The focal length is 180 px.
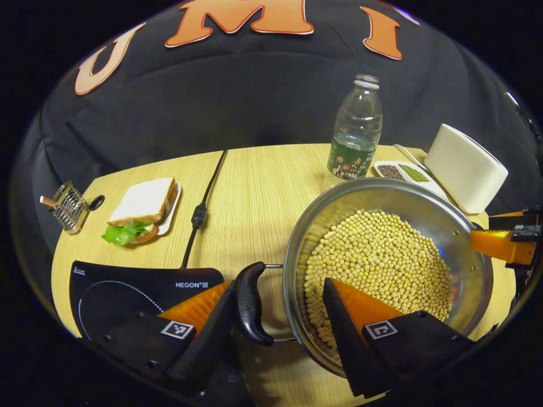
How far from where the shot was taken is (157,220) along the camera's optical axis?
5.06 inches

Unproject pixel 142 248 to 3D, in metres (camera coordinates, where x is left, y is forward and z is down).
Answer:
(0.120, 0.129, 0.046)

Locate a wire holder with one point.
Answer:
(67,206)

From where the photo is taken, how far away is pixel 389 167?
207 millimetres

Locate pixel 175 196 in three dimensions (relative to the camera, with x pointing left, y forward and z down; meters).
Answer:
(0.100, 0.168, -0.009)

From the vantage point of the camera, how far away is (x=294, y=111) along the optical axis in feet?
0.983

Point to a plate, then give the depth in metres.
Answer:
(170, 216), 0.147 metres

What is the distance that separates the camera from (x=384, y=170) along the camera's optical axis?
0.198 meters

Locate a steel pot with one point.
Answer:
(371, 192)

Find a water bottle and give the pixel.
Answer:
[356,130]

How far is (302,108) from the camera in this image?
0.296 m

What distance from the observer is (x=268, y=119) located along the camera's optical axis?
1.012 feet

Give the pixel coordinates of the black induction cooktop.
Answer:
[128,288]

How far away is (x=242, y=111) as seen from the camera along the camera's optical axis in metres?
0.291

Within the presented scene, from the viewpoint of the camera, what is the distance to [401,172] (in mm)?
197

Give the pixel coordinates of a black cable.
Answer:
[199,211]

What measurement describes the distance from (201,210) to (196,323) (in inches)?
4.09
